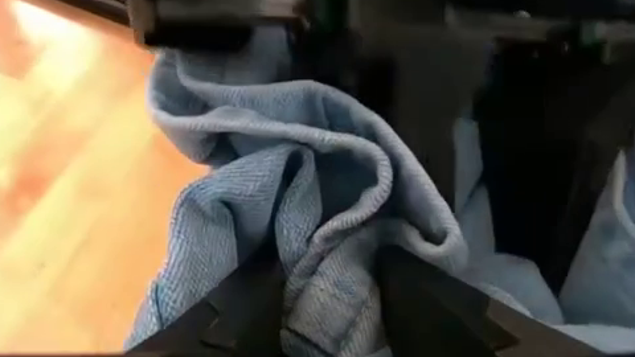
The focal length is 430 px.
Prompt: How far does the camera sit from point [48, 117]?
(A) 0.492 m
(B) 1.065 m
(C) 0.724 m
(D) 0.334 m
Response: D

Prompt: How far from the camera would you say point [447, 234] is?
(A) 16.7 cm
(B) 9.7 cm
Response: B

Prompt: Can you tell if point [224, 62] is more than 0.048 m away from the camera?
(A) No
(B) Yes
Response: B

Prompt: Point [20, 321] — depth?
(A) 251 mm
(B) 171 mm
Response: A

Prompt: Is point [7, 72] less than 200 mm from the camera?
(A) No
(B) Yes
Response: A

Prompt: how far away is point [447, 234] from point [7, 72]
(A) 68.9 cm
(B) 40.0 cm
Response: B

